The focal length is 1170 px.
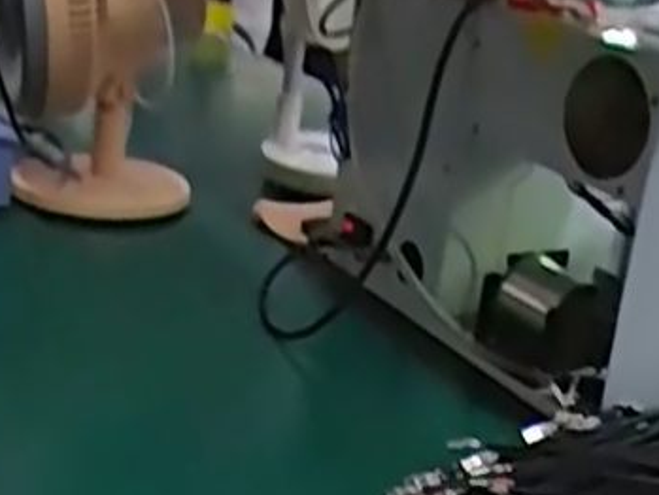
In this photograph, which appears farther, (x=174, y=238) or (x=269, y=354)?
(x=174, y=238)

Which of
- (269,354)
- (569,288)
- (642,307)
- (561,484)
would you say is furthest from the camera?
(269,354)

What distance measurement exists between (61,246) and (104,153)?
208 millimetres

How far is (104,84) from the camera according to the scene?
1167 mm

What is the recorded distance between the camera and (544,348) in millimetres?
883

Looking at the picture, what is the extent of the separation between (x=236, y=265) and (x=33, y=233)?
0.20 meters

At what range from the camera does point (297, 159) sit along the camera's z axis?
54.19 inches

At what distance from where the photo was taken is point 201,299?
1069mm

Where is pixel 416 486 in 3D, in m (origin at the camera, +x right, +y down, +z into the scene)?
(0.051, 0.142, 0.698)

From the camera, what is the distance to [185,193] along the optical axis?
1265mm

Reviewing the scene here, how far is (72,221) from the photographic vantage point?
115.0 cm

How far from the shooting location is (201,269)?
1114 millimetres

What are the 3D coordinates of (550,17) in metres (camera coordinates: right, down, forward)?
(0.159, -0.166, 0.852)

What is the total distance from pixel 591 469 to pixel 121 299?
1.496 ft

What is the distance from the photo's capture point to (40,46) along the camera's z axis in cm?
110.2

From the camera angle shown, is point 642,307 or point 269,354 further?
point 269,354

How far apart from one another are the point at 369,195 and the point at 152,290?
0.703 ft

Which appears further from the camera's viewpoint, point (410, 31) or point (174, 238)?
point (174, 238)

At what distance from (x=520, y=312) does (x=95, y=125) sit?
21.09 inches

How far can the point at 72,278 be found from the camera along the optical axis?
39.85 inches

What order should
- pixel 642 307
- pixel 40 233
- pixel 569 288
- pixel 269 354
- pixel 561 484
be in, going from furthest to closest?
pixel 40 233, pixel 269 354, pixel 569 288, pixel 642 307, pixel 561 484

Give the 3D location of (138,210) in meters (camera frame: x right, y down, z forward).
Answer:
(-0.196, -0.038, 1.193)

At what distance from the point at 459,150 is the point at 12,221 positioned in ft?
1.45
